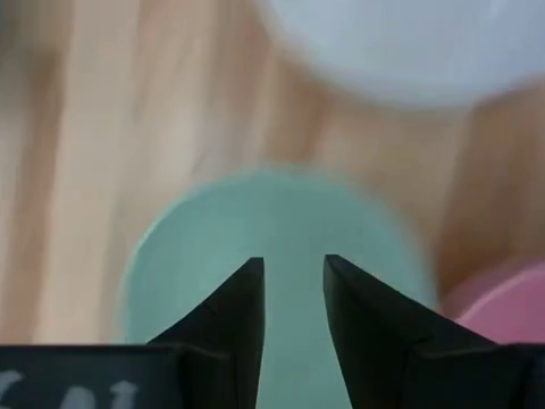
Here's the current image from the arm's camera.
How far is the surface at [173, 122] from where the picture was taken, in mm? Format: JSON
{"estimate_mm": 240}
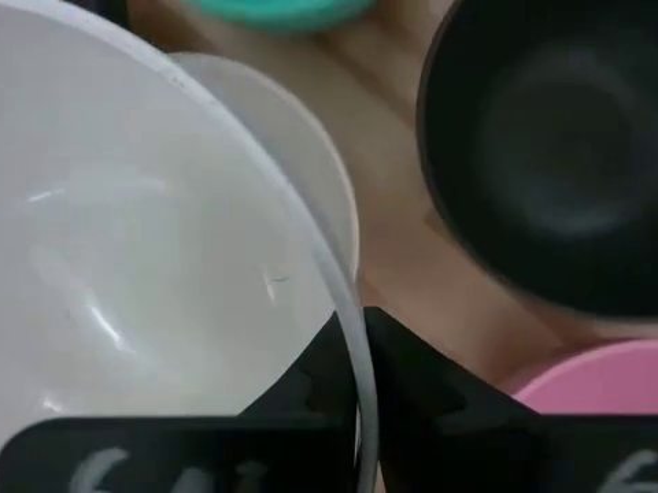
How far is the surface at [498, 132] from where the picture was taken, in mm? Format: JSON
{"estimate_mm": 225}
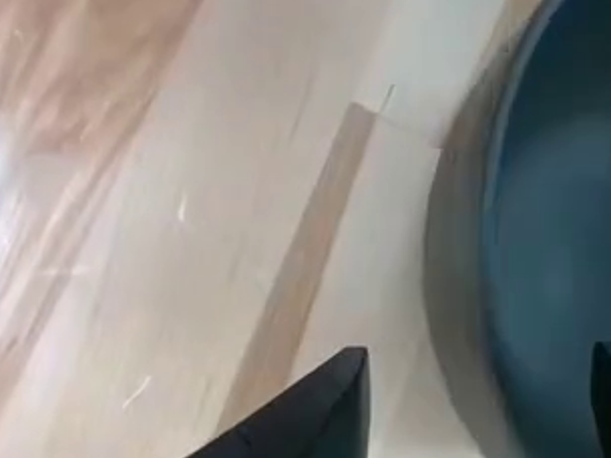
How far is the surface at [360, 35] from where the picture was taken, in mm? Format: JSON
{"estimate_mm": 181}
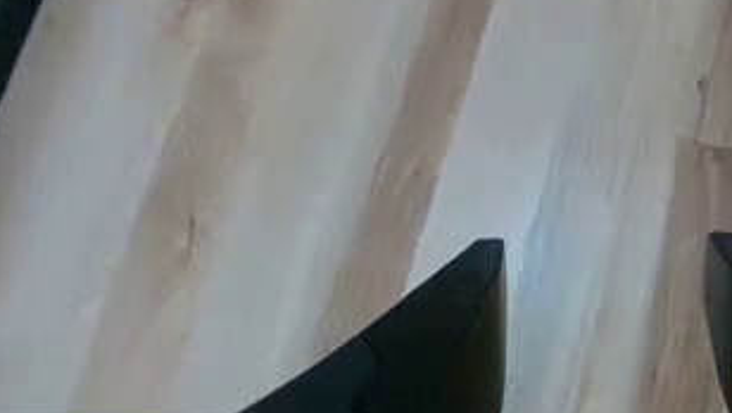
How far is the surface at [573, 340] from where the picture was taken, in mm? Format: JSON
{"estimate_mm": 294}
